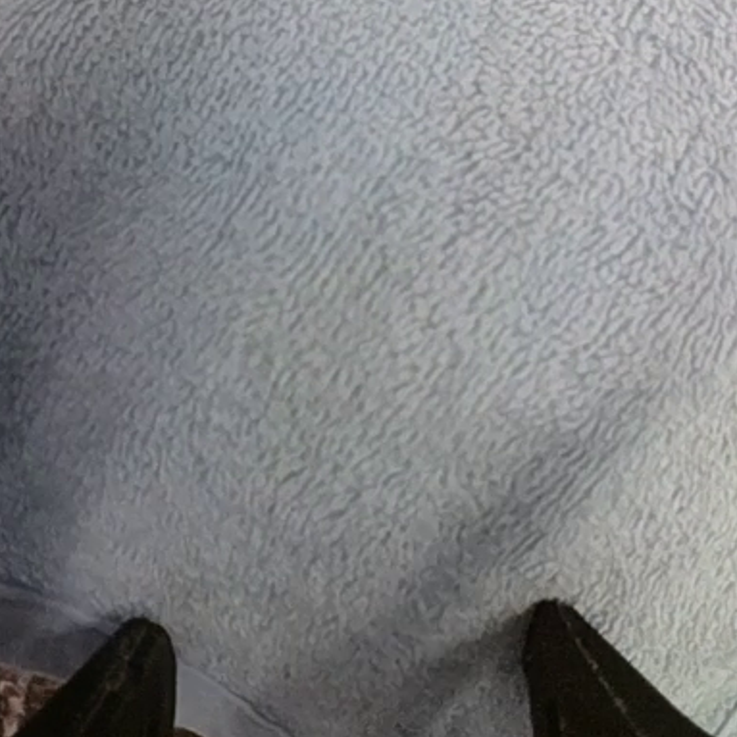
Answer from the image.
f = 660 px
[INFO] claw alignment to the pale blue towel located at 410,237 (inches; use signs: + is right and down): 0.3, -2.3
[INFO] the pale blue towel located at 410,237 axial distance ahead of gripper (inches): 0.7
